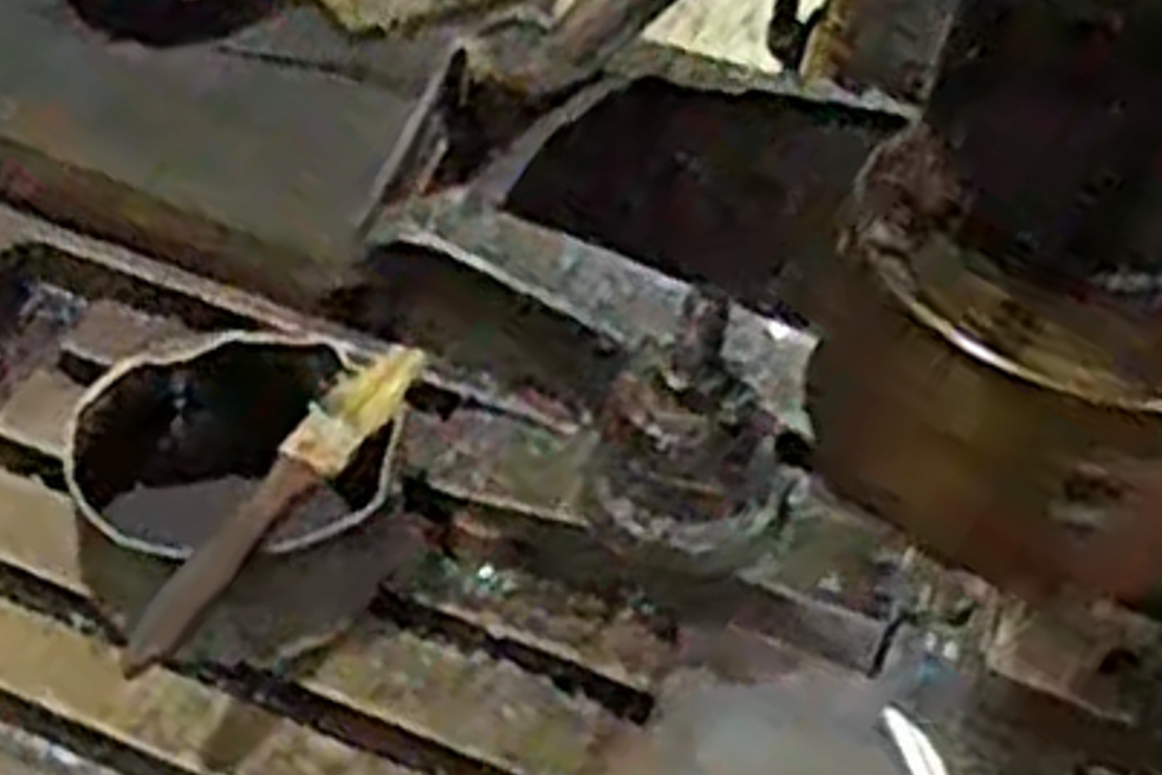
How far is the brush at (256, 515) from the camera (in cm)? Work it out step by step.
Edge pixels: (419, 349), (120, 662)
True size across the view: about 13.4 cm
Apparent size = sqrt((419 - 120)^2 + (662 - 349)^2) = 433 px
Focal length: about 1820 px
Distance = focal length * true size / apparent size = 1820 * 13.4 / 433 = 56.3 cm
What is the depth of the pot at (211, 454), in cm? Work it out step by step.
Edge pixels: (75, 520), (405, 520)
True size across the view: about 11.3 cm
Apparent size = 405 - 75 = 330 px
Distance = focal length * true size / apparent size = 1820 * 11.3 / 330 = 62.3 cm
